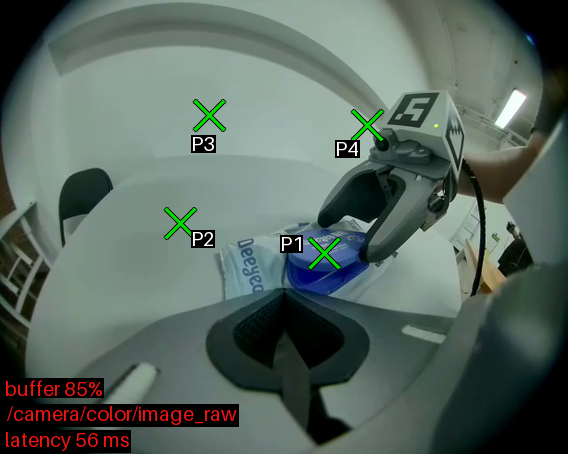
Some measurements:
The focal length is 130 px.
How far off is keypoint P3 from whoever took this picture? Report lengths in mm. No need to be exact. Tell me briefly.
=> Estimated at 494 mm.
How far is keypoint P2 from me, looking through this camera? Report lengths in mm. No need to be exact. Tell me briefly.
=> Its depth is about 170 mm.
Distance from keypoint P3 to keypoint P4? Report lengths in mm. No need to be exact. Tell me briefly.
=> I get 1327 mm.
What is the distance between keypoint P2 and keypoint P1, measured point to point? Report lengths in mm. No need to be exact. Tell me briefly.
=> About 200 mm apart.
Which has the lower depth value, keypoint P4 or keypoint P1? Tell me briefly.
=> It looks like keypoint P1 is nearer.
